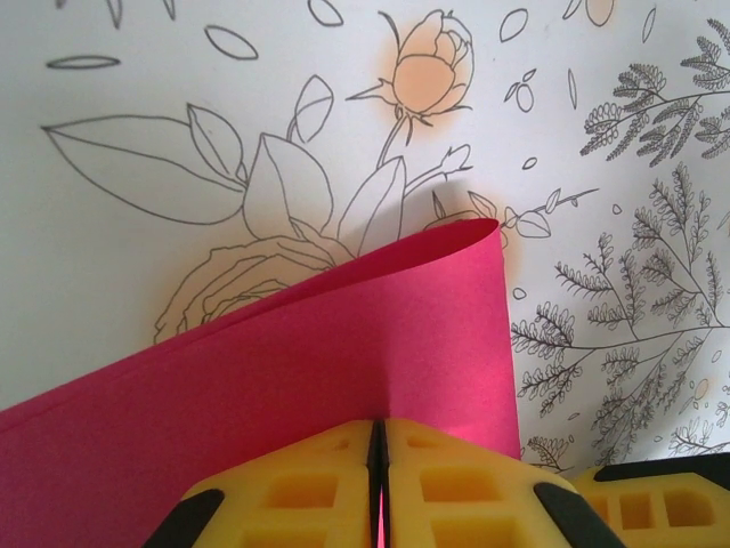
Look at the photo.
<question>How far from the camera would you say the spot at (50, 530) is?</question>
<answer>The camera is 0.066 metres from the spot at (50, 530).</answer>
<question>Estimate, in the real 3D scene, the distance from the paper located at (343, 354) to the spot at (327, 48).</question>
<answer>They're about 0.052 metres apart.</answer>
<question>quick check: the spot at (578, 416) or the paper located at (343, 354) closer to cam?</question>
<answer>The paper located at (343, 354) is closer.</answer>
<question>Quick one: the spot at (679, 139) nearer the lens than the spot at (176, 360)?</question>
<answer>nope</answer>
